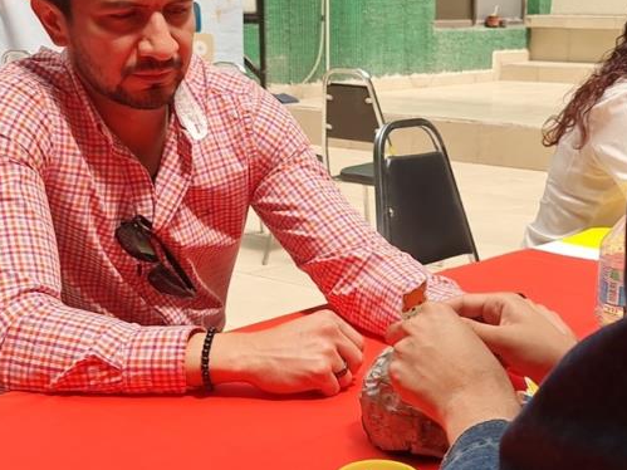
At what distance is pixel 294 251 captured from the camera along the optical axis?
1.87 m

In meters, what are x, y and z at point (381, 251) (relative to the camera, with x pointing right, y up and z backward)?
(0.11, -0.03, -1.76)

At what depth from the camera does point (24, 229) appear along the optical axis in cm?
151

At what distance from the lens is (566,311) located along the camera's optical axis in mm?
1766

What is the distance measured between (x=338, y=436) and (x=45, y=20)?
2.89 ft

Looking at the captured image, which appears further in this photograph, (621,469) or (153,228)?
(153,228)

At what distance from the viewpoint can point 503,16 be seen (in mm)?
11411

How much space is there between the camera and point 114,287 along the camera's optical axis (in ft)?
5.68

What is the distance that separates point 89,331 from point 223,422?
230 mm

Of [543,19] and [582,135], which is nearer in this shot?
[582,135]

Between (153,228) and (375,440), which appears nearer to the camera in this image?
(375,440)

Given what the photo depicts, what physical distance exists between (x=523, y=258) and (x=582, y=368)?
1660 mm

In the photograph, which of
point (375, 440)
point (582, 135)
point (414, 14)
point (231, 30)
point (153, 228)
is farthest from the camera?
point (414, 14)

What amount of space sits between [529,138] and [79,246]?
581cm

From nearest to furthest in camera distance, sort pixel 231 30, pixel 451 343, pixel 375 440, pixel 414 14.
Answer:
pixel 451 343 < pixel 375 440 < pixel 231 30 < pixel 414 14

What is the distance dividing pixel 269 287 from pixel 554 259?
225 centimetres

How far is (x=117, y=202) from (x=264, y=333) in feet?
1.39

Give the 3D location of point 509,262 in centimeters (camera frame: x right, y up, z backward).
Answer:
(39, -5, -211)

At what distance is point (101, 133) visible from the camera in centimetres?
168

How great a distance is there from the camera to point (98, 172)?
1.68 m

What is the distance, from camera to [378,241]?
1.79 metres

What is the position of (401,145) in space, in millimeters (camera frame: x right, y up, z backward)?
(651, 664, -7870)

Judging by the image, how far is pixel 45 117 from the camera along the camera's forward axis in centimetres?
164
